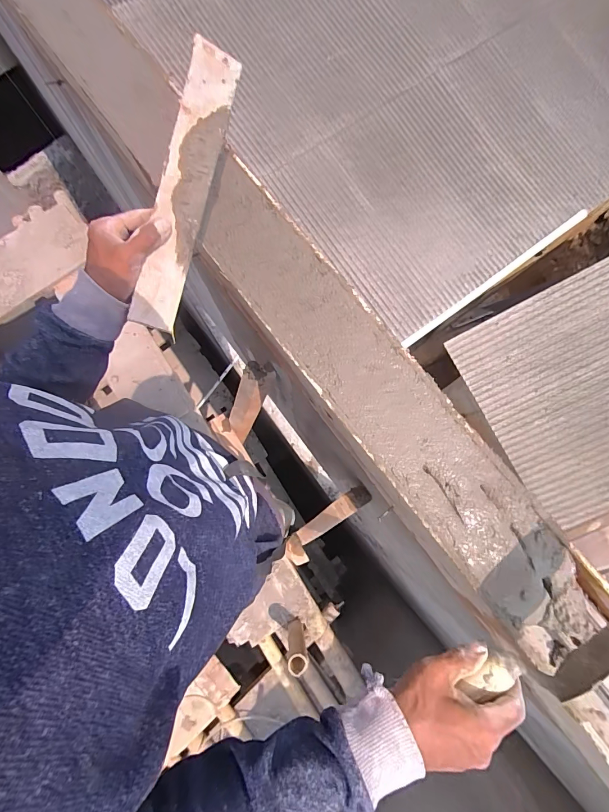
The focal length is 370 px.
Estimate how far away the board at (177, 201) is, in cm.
41.2
